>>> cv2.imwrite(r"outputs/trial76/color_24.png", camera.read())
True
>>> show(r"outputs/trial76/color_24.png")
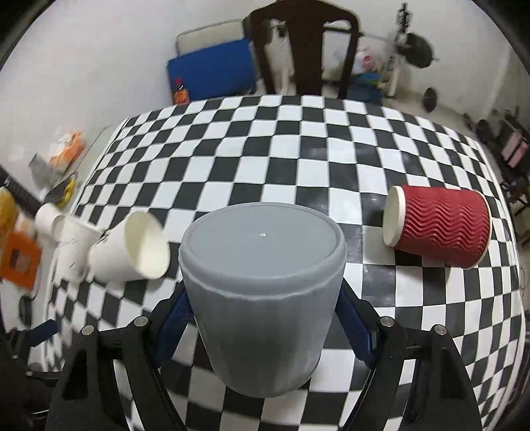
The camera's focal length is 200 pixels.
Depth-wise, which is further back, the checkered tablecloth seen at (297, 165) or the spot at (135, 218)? That would be the checkered tablecloth seen at (297, 165).
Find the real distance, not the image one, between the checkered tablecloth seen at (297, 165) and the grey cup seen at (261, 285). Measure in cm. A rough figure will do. They're about 20 centimetres apart.
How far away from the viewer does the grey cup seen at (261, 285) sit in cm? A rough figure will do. Its depth is about 7 centimetres.
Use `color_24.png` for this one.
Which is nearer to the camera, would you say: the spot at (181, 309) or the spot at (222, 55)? Looks like the spot at (181, 309).
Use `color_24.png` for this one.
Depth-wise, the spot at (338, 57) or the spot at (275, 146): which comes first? The spot at (275, 146).
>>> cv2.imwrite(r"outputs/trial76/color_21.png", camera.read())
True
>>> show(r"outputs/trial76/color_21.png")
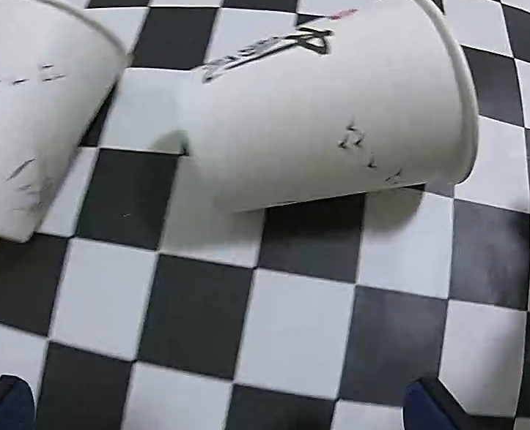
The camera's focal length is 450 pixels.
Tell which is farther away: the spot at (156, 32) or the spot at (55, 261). The spot at (156, 32) is the more distant one.
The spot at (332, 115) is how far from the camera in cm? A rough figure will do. I'd say 13 centimetres.
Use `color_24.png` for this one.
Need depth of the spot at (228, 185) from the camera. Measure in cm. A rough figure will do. Around 23 centimetres.
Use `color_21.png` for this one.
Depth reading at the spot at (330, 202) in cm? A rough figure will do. I'd say 18 centimetres.
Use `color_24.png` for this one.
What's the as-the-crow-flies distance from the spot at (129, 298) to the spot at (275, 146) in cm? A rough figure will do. Approximately 26 centimetres.
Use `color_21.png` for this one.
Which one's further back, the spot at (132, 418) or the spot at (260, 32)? My answer is the spot at (260, 32).
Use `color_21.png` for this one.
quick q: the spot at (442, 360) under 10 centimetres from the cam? No.
